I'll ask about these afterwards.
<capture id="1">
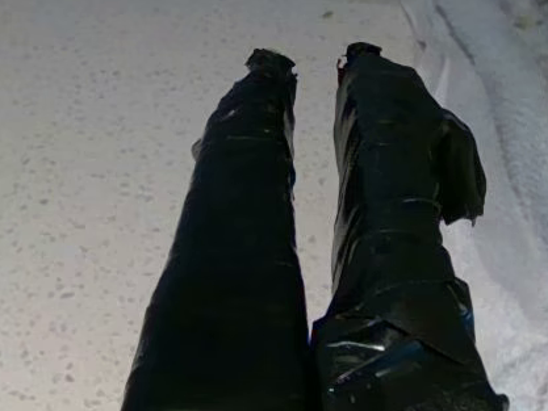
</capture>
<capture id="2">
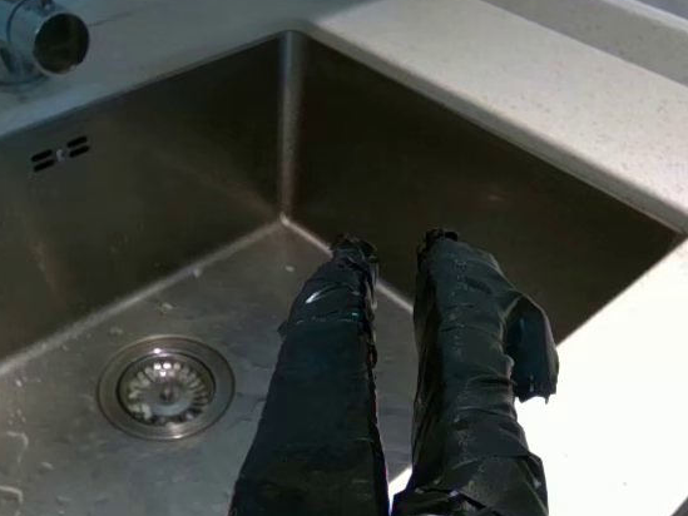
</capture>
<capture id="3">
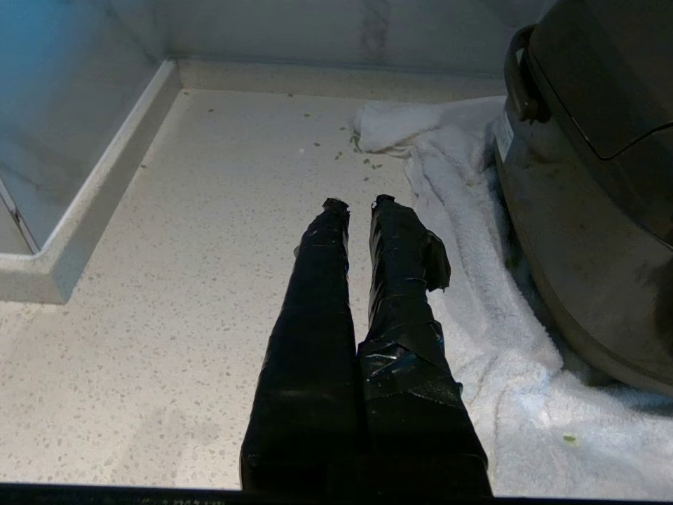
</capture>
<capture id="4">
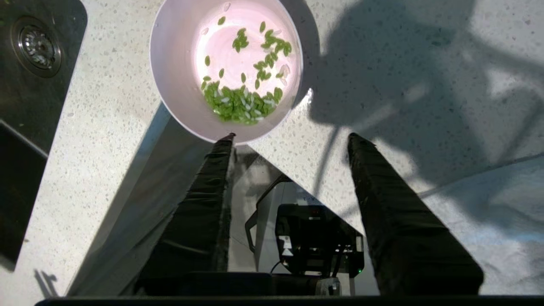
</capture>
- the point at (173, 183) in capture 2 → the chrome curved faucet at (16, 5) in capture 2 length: 213 mm
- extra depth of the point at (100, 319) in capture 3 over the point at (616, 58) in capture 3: 53 mm
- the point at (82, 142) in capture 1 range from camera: 424 mm
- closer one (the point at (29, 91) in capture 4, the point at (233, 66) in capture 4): the point at (233, 66) in capture 4
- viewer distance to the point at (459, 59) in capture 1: 478 mm
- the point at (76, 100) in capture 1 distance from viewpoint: 443 mm
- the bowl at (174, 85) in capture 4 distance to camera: 220 mm
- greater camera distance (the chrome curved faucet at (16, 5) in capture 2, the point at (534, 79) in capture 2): the point at (534, 79) in capture 2
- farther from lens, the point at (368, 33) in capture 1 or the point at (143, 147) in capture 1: the point at (368, 33) in capture 1
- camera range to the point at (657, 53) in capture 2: 703 mm
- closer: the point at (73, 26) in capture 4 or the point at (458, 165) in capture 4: the point at (458, 165) in capture 4
